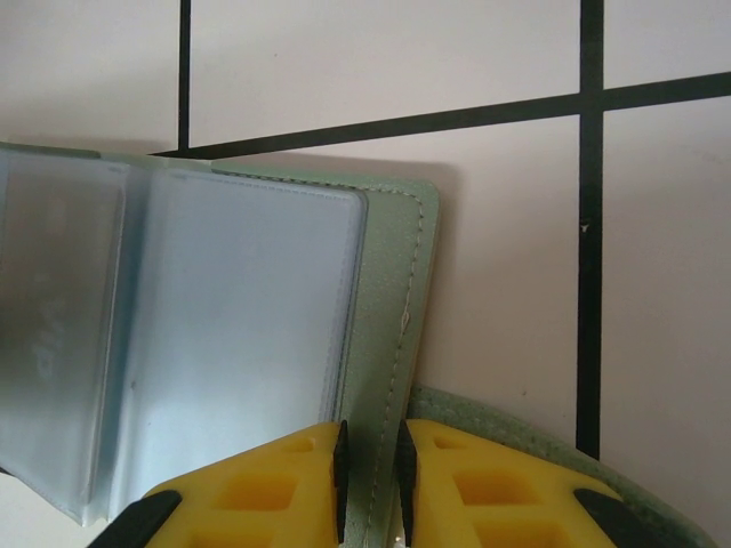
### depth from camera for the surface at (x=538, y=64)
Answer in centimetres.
approx. 8.5 cm

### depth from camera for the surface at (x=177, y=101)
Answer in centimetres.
approx. 12.3 cm

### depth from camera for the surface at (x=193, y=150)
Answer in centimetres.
approx. 12.0 cm

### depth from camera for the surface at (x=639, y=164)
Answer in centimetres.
approx. 7.8 cm

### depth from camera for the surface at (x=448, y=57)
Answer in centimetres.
approx. 9.2 cm

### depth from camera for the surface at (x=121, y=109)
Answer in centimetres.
approx. 13.2 cm

